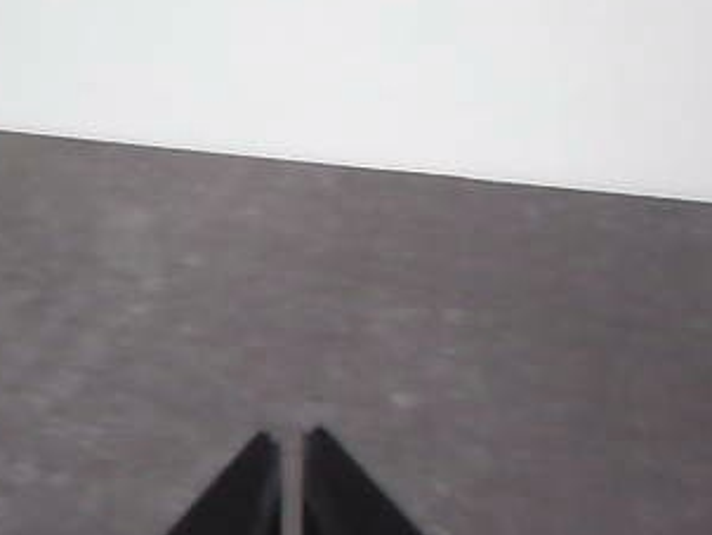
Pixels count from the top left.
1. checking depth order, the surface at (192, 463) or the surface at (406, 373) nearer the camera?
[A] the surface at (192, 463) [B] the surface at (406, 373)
[A]
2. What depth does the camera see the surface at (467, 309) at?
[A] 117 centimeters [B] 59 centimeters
[B]
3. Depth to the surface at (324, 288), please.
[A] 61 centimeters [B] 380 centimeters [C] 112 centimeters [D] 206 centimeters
[A]
